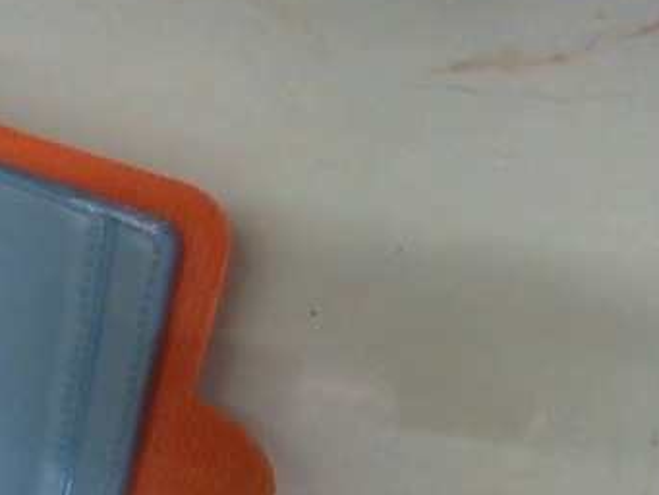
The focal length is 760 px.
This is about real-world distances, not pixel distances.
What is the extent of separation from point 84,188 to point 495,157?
54mm

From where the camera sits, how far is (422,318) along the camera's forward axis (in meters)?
0.107

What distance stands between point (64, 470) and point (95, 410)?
11 millimetres

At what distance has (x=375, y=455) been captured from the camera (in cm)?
11.5

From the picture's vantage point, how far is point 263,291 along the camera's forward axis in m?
0.108

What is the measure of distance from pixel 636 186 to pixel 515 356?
0.089 feet

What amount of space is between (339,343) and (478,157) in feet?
0.104

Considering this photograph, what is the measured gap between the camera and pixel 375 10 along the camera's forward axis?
0.095 m

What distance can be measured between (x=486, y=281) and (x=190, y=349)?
0.136ft

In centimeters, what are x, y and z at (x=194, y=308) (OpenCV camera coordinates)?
(-1.9, 0.9, 10.4)

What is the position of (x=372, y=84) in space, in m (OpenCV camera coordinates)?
(0.005, -0.020, 0.098)

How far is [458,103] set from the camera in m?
0.098

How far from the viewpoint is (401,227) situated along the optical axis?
4.07 inches

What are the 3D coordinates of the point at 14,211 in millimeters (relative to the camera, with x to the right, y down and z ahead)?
(-42, -5, 98)

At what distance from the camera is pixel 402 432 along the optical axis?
0.113m

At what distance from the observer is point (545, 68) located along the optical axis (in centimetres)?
9.6

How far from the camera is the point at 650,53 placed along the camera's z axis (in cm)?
9.5

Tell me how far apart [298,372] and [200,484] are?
0.072 ft
